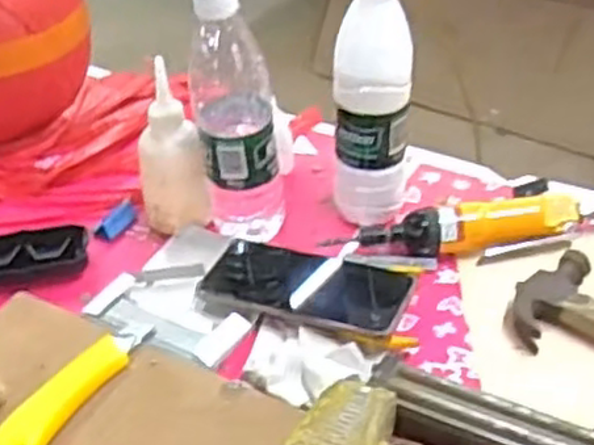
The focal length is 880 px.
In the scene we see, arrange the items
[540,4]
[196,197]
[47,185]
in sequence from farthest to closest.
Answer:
1. [540,4]
2. [47,185]
3. [196,197]

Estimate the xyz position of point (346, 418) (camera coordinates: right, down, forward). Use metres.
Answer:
(0.029, 0.116, 0.515)

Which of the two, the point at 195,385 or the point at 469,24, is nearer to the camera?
the point at 195,385

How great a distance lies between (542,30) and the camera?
5.811ft

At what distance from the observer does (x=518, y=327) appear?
649mm

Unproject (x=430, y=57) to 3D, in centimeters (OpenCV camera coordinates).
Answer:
(28.1, -34.8, 187.2)

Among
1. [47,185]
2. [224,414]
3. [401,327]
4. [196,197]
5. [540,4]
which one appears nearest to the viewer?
[224,414]

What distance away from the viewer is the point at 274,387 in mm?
625

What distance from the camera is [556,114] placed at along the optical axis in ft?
5.94

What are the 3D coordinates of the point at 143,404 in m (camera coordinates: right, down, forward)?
(-0.106, 0.126, 0.596)

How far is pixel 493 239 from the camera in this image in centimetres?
70.9

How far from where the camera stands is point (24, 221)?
0.79 m

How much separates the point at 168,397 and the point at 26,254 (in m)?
0.20

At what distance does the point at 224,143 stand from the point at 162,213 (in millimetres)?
102

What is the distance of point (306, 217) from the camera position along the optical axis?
0.78 meters

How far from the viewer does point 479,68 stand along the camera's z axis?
1.85 metres

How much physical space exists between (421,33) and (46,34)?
1.18m

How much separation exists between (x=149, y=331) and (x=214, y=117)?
0.599 ft

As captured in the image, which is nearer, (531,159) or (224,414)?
(224,414)

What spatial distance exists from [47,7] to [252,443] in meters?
0.48

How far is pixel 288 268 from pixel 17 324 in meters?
0.23

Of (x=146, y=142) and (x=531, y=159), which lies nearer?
(x=146, y=142)

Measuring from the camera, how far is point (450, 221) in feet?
2.30
